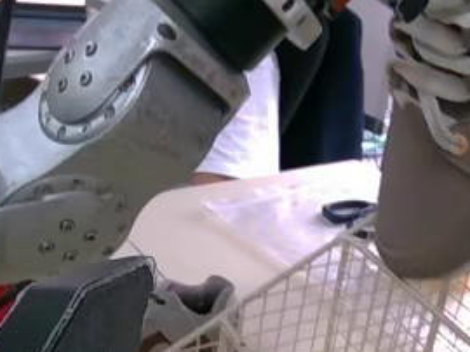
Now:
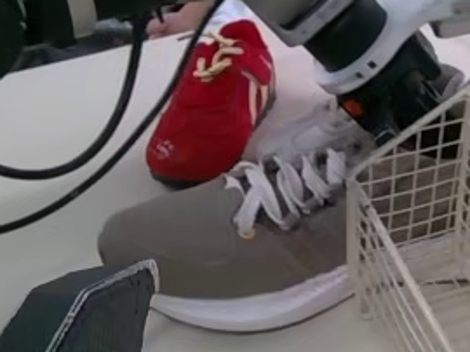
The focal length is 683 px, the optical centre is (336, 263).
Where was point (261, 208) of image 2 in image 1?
out of view
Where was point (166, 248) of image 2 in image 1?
out of view
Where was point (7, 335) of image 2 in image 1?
on the gripper
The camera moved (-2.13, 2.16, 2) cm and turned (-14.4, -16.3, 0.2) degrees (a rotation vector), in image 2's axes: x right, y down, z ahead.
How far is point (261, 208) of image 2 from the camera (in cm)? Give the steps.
Same point in image 1: out of view, so can't triangulate
Depth by eye ≈ 38.8 cm
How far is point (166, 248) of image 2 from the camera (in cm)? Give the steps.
Same point in image 1: out of view, so can't triangulate
Depth by eye ≈ 37.9 cm
